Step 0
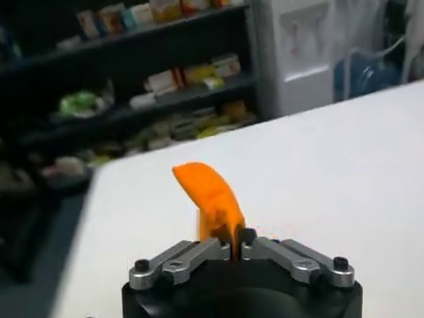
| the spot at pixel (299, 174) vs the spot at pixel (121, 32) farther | the spot at pixel (121, 32) |
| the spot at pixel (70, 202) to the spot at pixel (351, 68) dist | 1.85 metres |
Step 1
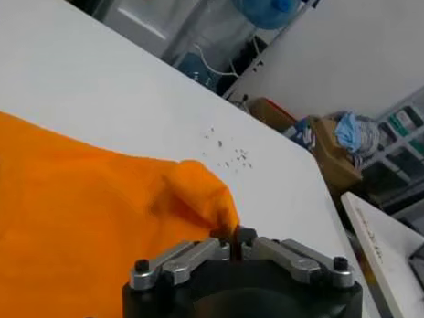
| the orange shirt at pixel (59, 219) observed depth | 0.27 metres |
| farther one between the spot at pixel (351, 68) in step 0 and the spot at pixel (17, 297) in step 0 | the spot at pixel (351, 68) in step 0 |
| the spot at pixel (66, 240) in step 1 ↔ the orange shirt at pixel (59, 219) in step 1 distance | 0.02 metres |
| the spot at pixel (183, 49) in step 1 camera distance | 1.67 metres |
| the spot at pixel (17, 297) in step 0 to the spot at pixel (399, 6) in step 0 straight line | 2.41 metres |
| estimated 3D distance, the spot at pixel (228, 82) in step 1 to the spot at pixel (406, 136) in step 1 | 1.48 metres |
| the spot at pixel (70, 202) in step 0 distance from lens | 1.88 metres |
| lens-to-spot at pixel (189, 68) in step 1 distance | 1.66 metres |
